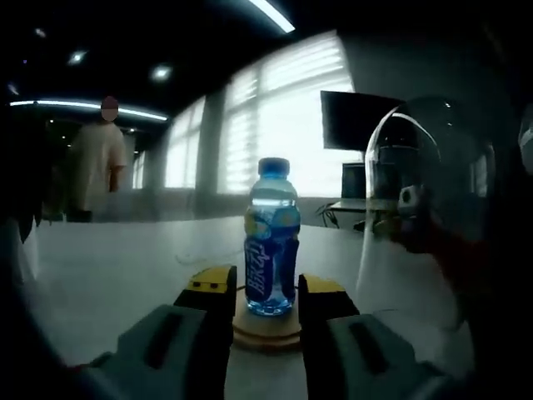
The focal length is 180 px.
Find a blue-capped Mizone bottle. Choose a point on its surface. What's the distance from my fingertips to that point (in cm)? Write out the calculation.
Where the fingertips would meet: at (268, 261), depth ≈ 12.4 cm
Blue-capped Mizone bottle: at (272, 214), depth ≈ 19.7 cm
Forward = object depth - fingertip depth = 19.7 - 12.4 = 7.3 cm
Right of the fingertips ≈ 0.4 cm
Down from the fingertips ≈ -2.7 cm
Straight-line distance = √(forward² + right² + down²) = √(7.3² + 0.4² + (-2.7)²) = 7.8 cm
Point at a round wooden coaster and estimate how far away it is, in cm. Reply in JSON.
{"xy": [260, 333], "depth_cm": 16.4}
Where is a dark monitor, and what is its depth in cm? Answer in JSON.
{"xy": [352, 116], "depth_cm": 88.0}
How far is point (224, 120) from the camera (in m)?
2.400
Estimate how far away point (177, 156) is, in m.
3.460
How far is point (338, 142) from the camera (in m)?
0.906
